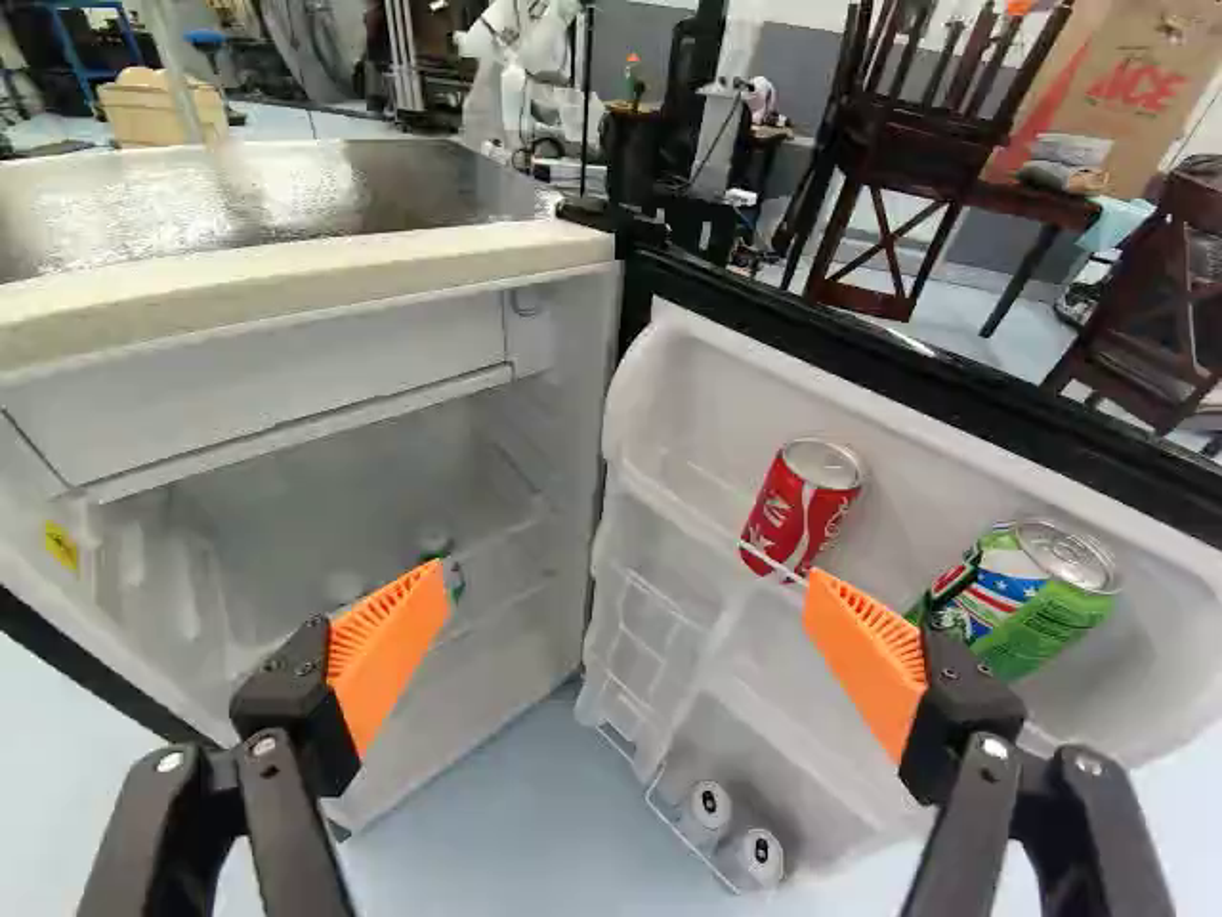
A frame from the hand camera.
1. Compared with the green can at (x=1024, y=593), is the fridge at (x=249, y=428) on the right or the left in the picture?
Left
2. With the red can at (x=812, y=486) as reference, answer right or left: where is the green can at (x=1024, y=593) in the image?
Right
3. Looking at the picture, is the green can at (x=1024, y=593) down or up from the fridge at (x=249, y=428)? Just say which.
Down
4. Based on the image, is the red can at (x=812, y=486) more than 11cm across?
No
